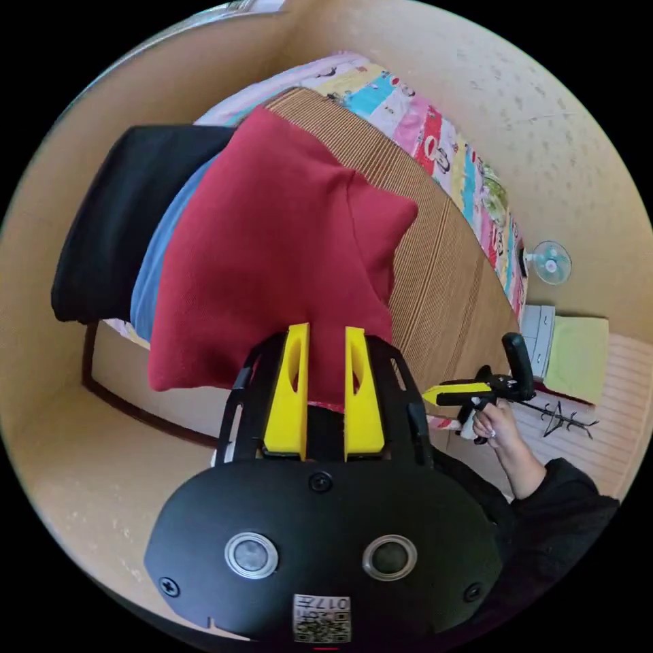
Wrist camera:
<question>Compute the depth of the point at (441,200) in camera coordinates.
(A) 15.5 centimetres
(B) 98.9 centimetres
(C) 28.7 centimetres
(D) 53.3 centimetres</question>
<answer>(D)</answer>
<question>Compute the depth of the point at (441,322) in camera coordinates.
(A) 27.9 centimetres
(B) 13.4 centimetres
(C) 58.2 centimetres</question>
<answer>(C)</answer>
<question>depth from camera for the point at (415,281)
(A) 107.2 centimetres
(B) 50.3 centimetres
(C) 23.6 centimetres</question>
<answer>(B)</answer>
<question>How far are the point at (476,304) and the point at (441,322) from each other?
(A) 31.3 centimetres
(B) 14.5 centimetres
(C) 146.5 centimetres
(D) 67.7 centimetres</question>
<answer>(A)</answer>
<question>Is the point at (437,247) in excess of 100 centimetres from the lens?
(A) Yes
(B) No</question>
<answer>(B)</answer>
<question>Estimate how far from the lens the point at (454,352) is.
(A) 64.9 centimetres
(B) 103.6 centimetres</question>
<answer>(A)</answer>
